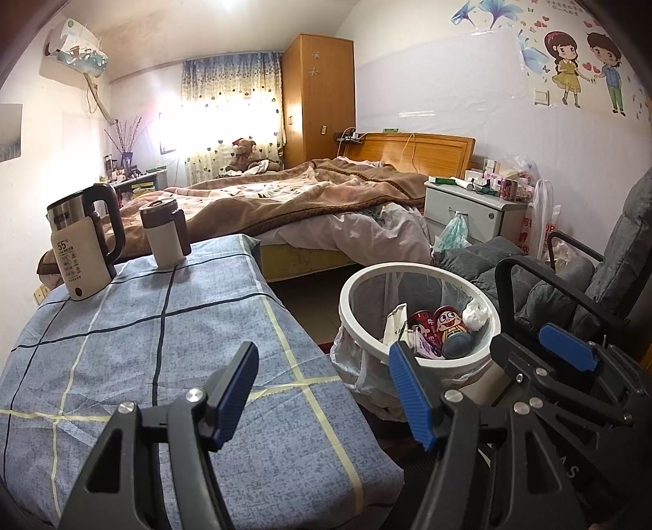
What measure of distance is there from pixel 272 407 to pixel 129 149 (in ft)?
10.71

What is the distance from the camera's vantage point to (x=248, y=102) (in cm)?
230.3

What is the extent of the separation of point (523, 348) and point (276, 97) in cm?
318.6

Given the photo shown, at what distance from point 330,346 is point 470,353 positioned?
354 mm

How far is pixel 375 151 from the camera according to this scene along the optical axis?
6.022 ft

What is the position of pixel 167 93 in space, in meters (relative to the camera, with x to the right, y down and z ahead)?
(-1.787, -2.149, 1.858)

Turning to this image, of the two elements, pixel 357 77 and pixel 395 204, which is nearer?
pixel 395 204

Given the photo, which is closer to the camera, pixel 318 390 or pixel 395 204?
pixel 318 390

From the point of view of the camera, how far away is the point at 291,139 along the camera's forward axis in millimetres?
2394

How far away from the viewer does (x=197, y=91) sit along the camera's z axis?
6.552 feet

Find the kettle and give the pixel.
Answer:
[82, 245]

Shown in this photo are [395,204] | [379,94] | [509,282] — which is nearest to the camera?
[509,282]

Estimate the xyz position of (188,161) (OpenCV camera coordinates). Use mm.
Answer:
(-1540, -1375, 2361)

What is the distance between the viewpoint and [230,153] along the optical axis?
99.64 inches

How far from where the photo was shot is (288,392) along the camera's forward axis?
216mm

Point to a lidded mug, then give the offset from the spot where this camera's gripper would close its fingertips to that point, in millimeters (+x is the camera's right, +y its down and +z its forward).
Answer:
(163, 232), offset (-315, -129, 289)

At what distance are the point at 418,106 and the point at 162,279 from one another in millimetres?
1877

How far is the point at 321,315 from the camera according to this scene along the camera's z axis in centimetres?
111.0

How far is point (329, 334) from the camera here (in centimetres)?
100.6

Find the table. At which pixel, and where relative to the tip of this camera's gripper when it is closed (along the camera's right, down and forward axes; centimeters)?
(163, 367), offset (-18.3, 6.6, 10.4)
